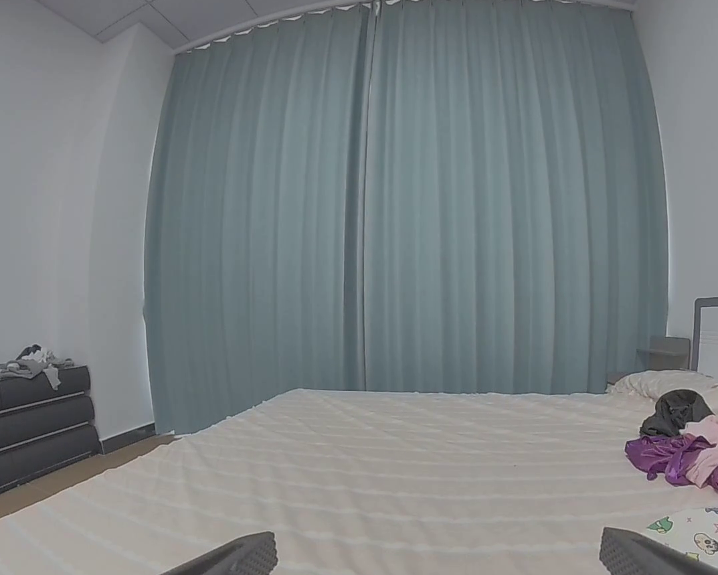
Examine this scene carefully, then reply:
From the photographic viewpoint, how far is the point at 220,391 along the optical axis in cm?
207.1

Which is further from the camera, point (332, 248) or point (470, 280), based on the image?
point (332, 248)

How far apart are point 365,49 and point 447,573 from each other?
8.497 feet

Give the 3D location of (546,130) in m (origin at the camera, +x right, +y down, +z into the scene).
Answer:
(0.987, -0.926, 1.733)

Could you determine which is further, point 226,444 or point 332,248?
point 332,248

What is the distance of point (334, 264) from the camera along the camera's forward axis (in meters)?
1.943

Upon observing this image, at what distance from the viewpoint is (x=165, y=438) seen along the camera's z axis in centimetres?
212.7

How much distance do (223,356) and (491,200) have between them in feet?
5.811

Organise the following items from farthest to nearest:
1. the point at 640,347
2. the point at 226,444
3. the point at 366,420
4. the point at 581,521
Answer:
the point at 640,347 > the point at 366,420 > the point at 226,444 > the point at 581,521

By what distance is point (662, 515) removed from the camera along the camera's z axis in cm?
32.9

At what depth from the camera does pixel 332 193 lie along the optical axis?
200.0 centimetres

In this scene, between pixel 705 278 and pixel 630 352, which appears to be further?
pixel 630 352

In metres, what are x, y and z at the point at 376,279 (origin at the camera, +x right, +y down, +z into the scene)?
(0.091, -0.044, 1.881)

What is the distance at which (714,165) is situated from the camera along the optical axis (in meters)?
1.080

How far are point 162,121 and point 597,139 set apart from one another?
2910 millimetres

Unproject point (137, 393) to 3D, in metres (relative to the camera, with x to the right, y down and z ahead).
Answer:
(-1.529, 0.630, 2.151)

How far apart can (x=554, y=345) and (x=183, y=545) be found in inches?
68.47

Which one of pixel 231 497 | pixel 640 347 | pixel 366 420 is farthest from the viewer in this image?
pixel 640 347

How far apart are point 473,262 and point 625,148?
3.831ft

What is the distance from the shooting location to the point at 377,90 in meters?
2.020

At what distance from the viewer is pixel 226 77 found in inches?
92.65

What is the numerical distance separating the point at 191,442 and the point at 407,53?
7.527 ft

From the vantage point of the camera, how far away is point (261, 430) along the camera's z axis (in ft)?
3.233
